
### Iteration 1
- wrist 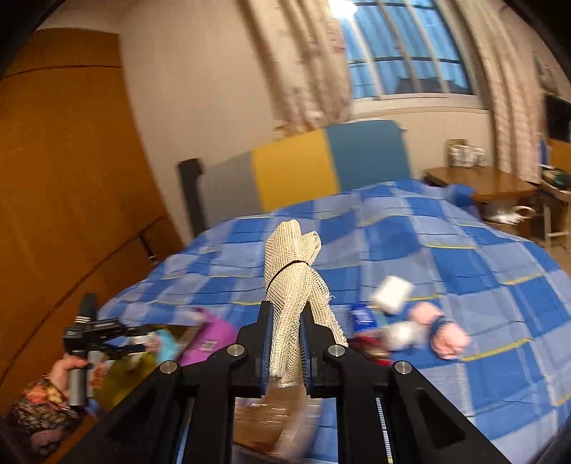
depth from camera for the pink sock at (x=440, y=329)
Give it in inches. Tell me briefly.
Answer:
Somewhere near 10.5 inches.

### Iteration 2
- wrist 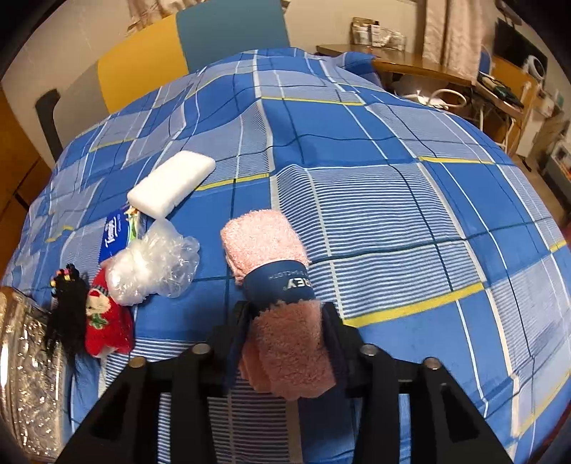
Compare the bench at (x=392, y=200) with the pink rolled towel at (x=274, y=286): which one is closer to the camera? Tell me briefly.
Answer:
The pink rolled towel.
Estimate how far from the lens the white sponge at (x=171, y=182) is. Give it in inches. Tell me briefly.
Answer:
That's 7.8 inches.
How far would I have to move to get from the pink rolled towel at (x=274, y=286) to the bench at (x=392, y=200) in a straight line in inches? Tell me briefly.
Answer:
5.3 inches or so.

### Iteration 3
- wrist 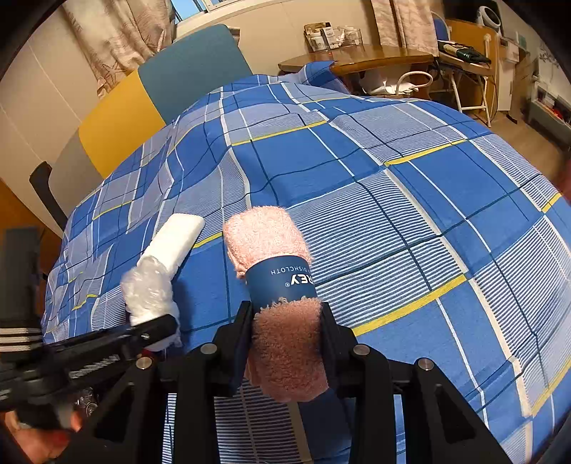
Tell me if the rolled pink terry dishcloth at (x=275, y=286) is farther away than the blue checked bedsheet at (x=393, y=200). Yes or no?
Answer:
No
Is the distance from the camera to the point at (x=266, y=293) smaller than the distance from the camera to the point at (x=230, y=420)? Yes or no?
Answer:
Yes
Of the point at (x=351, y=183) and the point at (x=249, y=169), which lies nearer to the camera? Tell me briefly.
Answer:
The point at (x=351, y=183) is nearer the lens.
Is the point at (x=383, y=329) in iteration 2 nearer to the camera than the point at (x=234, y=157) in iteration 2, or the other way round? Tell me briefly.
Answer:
The point at (x=383, y=329) in iteration 2 is in front.
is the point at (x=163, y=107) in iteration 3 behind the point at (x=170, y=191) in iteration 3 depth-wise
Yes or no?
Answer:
Yes
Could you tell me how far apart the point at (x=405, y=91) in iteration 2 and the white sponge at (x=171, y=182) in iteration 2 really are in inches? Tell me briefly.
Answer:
Roughly 33.0 inches in a straight line.
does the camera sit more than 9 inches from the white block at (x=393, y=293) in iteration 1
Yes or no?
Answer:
Yes
